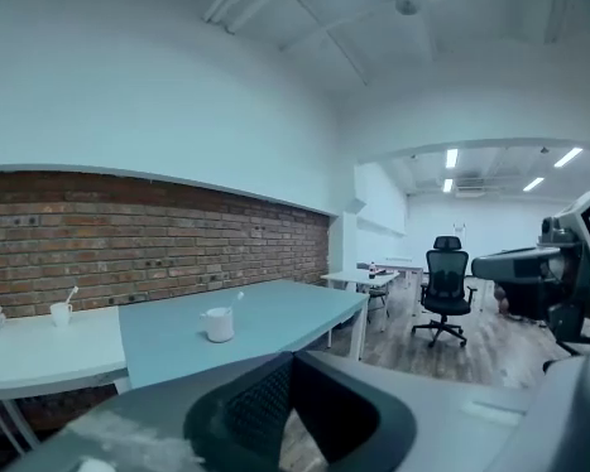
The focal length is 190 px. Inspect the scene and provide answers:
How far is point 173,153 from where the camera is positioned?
839 millimetres

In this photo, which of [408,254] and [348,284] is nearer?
[348,284]

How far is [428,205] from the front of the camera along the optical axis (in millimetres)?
5471

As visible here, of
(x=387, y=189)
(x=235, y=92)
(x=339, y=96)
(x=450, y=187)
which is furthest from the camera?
(x=450, y=187)

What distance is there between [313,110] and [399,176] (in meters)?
3.661

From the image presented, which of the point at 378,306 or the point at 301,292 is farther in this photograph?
the point at 378,306

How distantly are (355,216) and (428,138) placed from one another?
1197 millimetres

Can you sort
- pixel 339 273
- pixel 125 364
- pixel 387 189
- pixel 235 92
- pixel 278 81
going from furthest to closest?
1. pixel 387 189
2. pixel 339 273
3. pixel 278 81
4. pixel 235 92
5. pixel 125 364

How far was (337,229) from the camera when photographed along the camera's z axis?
7.063 ft

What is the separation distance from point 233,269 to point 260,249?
0.282 metres

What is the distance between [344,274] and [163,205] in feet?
5.466

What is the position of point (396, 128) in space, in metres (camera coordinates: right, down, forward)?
(1.084, -1.176, 1.820)

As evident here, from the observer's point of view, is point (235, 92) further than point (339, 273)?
No

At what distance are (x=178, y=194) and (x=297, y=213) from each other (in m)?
1.059

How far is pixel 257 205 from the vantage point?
4.645 ft

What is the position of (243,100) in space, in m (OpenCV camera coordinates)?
(-0.343, -0.947, 1.160)

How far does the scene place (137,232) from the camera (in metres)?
0.796

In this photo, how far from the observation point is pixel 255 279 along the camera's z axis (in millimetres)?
1385

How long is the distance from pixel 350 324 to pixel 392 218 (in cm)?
302.9

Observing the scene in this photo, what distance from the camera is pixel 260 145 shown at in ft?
4.225

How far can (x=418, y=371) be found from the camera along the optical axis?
46.47 inches

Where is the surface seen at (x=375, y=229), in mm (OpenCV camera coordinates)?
(1575, -152, 3603)

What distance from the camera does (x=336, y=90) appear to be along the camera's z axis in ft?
6.875
